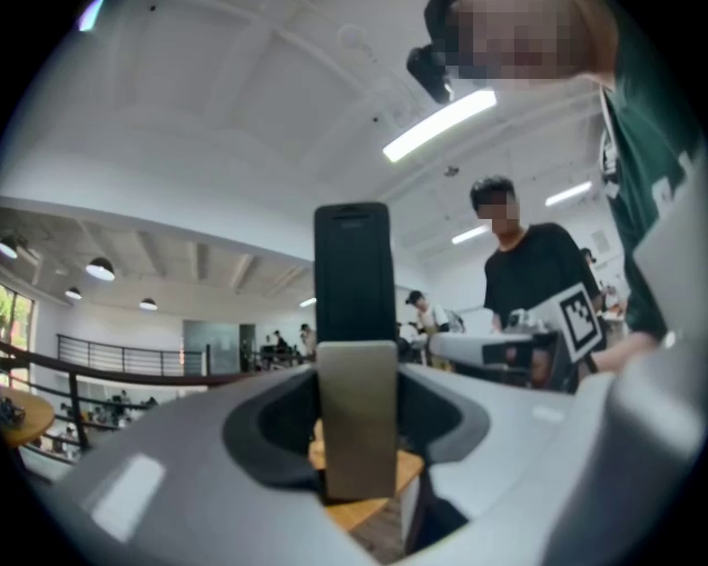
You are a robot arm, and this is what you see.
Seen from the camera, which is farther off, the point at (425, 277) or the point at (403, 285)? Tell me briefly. Farther: the point at (425, 277)
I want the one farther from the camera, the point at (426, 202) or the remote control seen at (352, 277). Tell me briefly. The point at (426, 202), I'd say.
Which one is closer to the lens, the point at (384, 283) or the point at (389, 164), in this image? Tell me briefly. It looks like the point at (384, 283) is nearer.
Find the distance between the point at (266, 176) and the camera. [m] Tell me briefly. 1.77 meters.
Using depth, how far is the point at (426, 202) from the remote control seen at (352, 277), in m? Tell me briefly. I get 3.59 meters.
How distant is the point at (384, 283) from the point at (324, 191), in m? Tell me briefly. It comes to 2.88 meters.
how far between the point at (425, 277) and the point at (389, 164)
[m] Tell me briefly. It comes to 3.34 meters.
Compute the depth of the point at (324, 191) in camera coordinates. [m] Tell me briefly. Depth: 2.51 meters.
